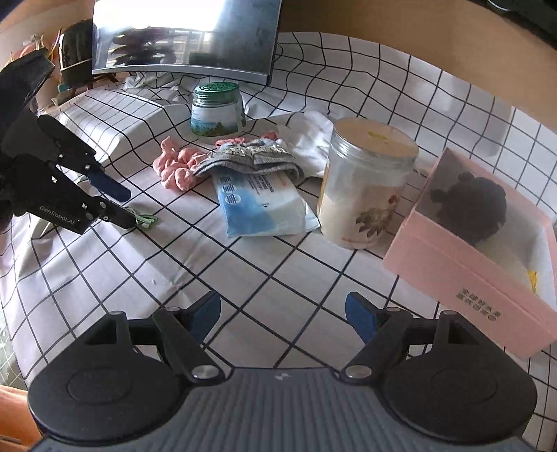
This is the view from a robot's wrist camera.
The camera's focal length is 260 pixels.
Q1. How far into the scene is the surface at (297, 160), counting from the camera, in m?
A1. 0.309 m

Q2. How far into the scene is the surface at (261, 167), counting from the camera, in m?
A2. 0.270 m

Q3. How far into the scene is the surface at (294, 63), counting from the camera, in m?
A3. 0.381 m

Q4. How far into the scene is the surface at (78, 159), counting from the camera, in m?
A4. 0.190 m

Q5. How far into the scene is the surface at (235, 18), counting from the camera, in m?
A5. 0.268 m

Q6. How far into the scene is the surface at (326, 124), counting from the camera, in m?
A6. 0.333 m

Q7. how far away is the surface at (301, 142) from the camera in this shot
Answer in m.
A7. 0.333 m

